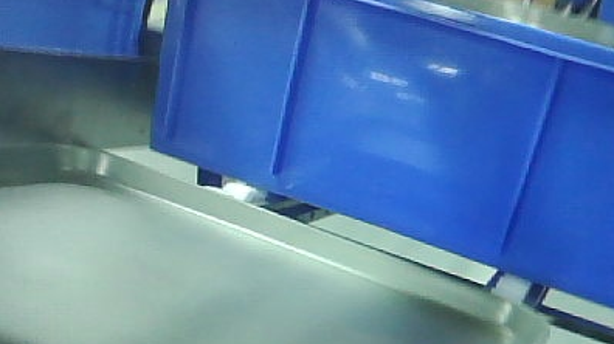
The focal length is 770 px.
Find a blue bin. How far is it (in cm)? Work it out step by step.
Pixel: (572, 165)
Endpoints: (421, 239), (482, 16)
Apparent size = sqrt((482 - 421)**2 + (239 - 16)**2) = 231 px
True size ~ 16.7 cm
Depth = focal length * true size / apparent size = 770 * 16.7 / 231 = 55.7 cm
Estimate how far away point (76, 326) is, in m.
0.32
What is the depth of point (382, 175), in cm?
58.3
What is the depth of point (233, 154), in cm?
61.9
